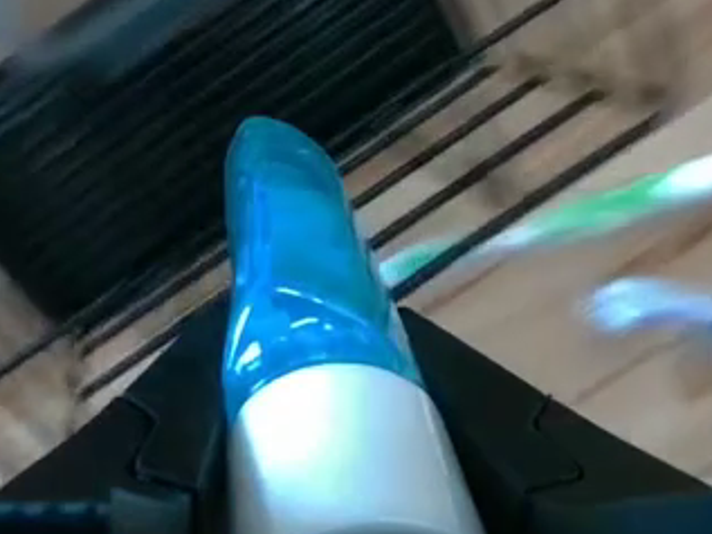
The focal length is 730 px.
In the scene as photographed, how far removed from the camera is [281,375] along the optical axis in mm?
72

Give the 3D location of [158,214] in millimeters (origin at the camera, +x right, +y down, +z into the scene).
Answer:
(-61, -16, 217)

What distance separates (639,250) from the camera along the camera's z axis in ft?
1.006

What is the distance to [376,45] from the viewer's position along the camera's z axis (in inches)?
9.03

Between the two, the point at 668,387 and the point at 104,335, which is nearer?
the point at 104,335

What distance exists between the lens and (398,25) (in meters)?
0.231

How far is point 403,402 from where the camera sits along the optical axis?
71 millimetres

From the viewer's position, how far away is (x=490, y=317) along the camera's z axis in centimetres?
29.4

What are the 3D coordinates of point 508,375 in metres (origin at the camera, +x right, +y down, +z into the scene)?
(0.016, 0.012, 0.086)

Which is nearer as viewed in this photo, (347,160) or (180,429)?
(180,429)

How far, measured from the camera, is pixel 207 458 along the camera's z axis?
0.214 ft

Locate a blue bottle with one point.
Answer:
(293,272)

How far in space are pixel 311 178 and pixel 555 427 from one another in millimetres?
57

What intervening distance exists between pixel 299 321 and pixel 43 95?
0.153 meters

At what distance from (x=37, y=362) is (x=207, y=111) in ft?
0.342

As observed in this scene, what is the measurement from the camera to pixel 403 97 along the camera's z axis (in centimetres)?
24.2

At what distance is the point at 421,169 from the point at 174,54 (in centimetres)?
9.6

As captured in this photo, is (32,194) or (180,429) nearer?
(180,429)
